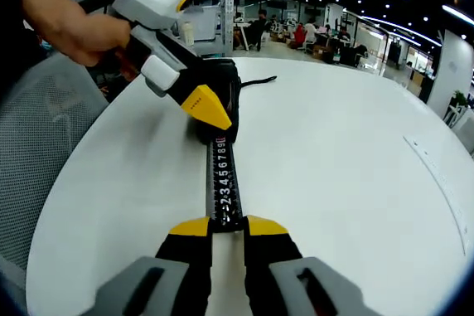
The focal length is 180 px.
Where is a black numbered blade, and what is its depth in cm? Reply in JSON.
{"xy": [223, 202], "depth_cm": 12.6}
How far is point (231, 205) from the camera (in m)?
0.124
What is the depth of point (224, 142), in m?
0.184
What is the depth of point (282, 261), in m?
0.058
